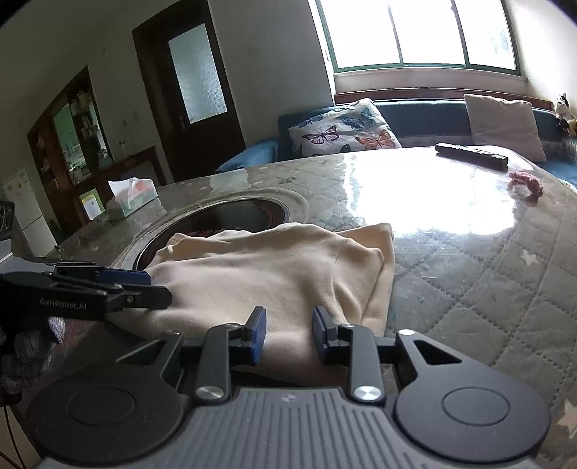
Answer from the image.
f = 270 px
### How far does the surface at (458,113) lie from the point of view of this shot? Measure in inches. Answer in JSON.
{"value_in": 55.2}

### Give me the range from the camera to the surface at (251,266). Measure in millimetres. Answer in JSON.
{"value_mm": 221}

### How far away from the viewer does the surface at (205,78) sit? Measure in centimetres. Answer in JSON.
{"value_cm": 213.4}

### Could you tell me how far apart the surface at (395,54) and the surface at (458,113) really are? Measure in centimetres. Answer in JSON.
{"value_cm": 109.4}

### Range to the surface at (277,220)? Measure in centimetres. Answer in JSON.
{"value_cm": 35.8}

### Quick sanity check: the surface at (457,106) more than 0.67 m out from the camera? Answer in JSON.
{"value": true}

